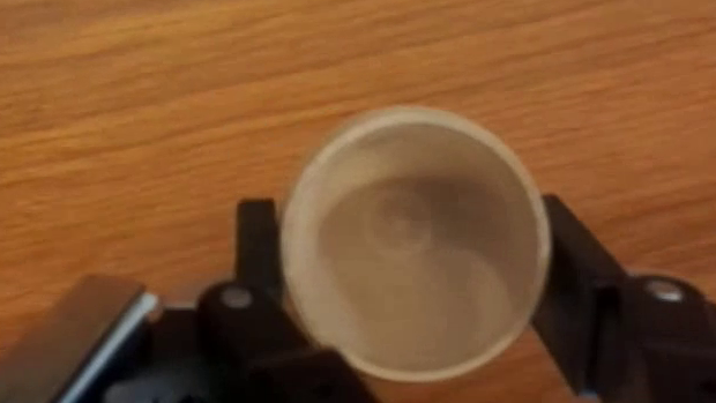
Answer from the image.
Query: What distance is the surface at (523,202) from the camera at?
Result: ~15.1 cm
Query: What is the direct line distance between the surface at (215,14) and the surface at (46,2)?
Result: ~5.6 cm
Query: How far does the camera sit from the surface at (297,245)?
Result: ~15.5 cm
Query: Using depth, how far is the surface at (536,389) from the surface at (66,371)?
Result: ~23.5 cm
